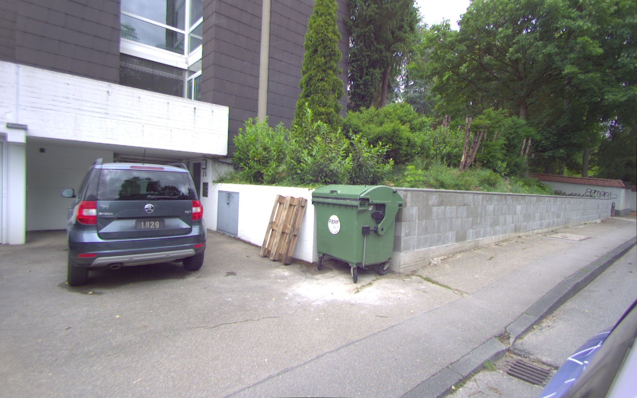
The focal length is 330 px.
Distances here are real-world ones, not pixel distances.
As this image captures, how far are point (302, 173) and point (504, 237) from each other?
18.6 feet

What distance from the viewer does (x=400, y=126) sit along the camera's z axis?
8.21 metres

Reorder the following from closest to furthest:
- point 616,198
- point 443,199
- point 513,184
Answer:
point 443,199, point 513,184, point 616,198

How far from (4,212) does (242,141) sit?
5.23m

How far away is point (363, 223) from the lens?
497cm

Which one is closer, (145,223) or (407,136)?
(145,223)

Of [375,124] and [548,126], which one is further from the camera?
[548,126]

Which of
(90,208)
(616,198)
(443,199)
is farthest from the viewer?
(616,198)

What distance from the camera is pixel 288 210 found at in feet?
21.1

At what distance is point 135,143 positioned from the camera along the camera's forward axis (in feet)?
25.5

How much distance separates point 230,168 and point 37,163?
15.6ft

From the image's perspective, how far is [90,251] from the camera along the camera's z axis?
404 cm

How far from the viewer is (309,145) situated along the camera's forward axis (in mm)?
6152

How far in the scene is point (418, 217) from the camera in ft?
19.4

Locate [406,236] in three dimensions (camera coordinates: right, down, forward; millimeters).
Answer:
(1582, 685, 5670)

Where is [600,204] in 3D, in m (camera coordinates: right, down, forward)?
(14.53, 0.44, 16.71)

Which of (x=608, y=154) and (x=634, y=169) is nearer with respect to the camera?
(x=634, y=169)

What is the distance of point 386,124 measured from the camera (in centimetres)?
842

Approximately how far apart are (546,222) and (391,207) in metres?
8.73

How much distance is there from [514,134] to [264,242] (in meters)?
13.9

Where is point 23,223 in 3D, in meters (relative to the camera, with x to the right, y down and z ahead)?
(-6.10, 0.57, 6.91)

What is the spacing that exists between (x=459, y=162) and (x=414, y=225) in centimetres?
938

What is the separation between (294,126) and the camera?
6.94m
